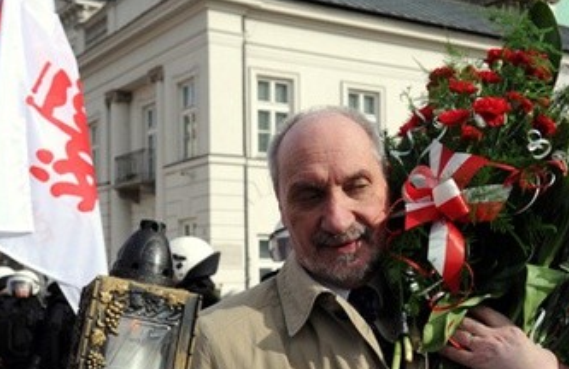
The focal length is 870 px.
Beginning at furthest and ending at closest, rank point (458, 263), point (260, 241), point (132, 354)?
1. point (260, 241)
2. point (458, 263)
3. point (132, 354)

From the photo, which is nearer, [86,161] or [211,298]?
[86,161]

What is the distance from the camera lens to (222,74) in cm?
2489

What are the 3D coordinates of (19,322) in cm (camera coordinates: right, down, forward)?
(-290, 152, 975)

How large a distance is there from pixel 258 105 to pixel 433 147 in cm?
2380

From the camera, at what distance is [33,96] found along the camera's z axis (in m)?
4.46

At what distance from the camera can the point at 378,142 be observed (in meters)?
2.00

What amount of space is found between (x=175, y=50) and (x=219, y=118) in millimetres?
3285

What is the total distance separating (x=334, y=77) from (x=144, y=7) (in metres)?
6.94

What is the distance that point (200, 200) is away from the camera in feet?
82.6

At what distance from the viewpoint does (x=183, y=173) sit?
26271mm

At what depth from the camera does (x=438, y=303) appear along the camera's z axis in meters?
1.75

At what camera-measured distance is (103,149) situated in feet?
107

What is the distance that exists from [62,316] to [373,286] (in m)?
6.98

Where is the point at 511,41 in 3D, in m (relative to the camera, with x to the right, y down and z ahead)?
(0.54, -0.34, 2.07)

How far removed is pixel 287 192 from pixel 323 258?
17 centimetres

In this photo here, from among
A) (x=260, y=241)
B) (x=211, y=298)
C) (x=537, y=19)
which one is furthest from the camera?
(x=260, y=241)

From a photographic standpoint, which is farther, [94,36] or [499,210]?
[94,36]

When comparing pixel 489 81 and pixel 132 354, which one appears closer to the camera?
pixel 132 354

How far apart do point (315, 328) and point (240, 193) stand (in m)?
23.2

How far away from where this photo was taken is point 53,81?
457cm

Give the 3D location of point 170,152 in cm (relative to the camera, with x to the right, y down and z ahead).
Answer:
(-349, -95, 2731)

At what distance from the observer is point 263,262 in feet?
81.3
